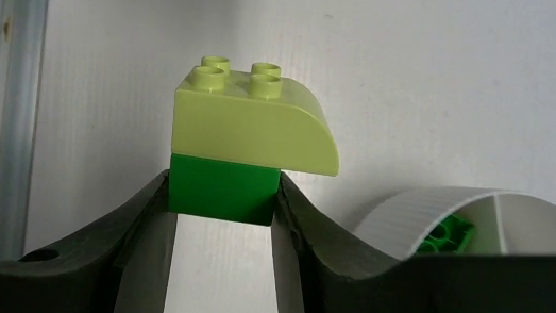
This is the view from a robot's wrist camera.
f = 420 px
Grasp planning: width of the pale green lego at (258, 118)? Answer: 42 mm.
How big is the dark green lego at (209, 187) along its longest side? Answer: 31 mm.
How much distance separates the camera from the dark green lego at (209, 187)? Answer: 122 mm.
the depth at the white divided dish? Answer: 284 mm.
